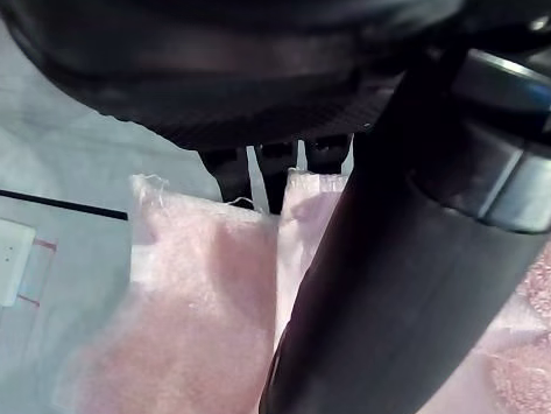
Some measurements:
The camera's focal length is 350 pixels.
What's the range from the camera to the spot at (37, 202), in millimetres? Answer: roughly 451mm
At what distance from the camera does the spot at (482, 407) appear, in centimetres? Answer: roughly 11cm
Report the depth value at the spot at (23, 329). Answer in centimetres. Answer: roughly 38cm
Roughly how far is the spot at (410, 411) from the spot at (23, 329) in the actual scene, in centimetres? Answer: roughly 43cm
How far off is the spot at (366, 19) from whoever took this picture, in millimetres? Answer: roughly 47mm
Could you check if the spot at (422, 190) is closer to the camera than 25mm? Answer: nope
